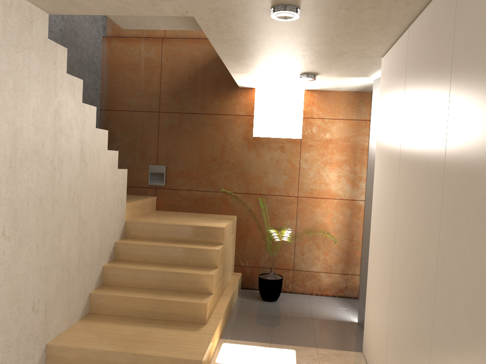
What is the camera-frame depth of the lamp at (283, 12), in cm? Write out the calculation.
Edge pixels: (270, 13), (300, 13)
True size across the view ≈ 17.7 cm
Apparent size = 300 - 270 = 30 px
Focal length ≈ 420 px
Depth = focal length * true size / apparent size = 420 * 17.7 / 30 = 247.8 cm
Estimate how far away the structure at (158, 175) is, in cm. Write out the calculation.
Edge pixels: (157, 165), (157, 185)
True size across the view ≈ 26.8 cm
Apparent size = 185 - 165 = 20 px
Depth = focal length * true size / apparent size = 420 * 26.8 / 20 = 562.8 cm
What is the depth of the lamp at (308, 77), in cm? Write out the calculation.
Edge pixels: (300, 77), (316, 77)
True size across the view ≈ 16.5 cm
Apparent size = 316 - 300 = 16 px
Depth = focal length * true size / apparent size = 420 * 16.5 / 16 = 433.1 cm
